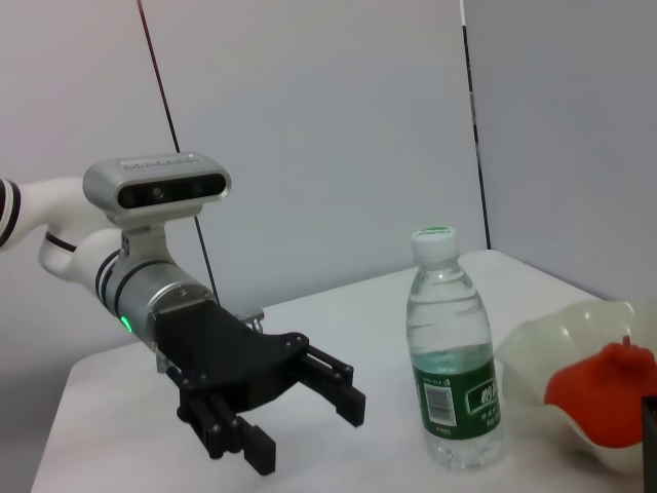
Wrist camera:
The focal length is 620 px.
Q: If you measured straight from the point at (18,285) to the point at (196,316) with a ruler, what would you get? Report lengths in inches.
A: 18.7in
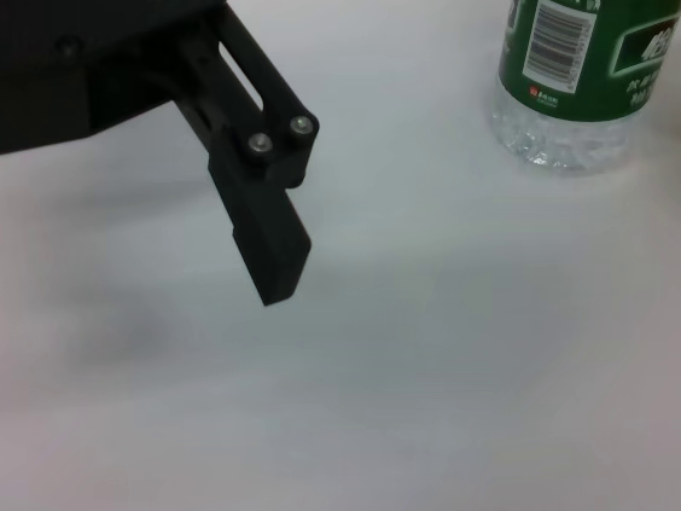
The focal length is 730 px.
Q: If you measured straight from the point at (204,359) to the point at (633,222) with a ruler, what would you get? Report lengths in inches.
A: 6.6in
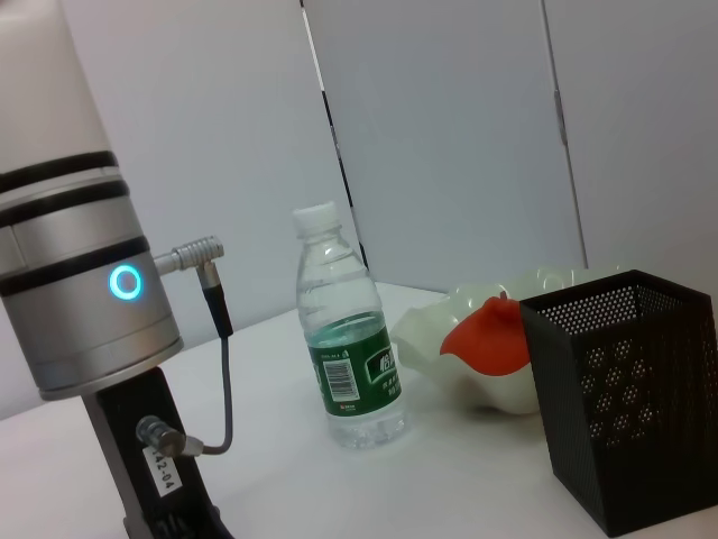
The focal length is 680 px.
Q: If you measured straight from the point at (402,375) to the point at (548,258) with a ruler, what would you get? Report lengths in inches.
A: 7.4in
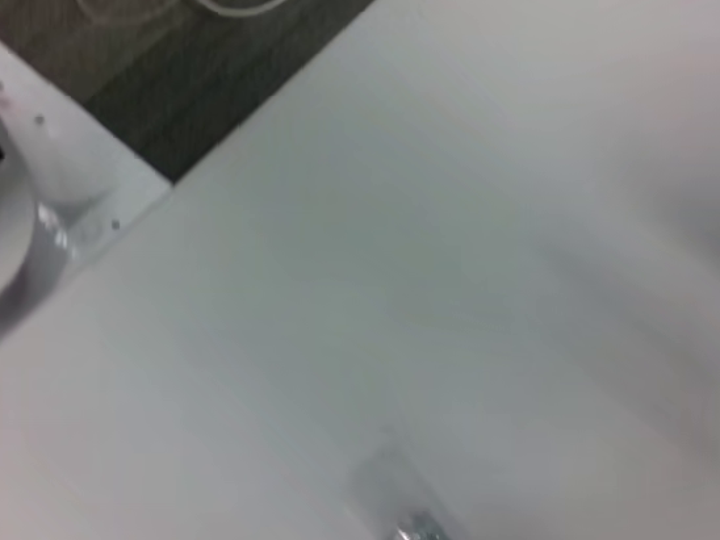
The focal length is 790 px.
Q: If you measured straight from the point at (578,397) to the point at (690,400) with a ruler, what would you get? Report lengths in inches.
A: 1.3in
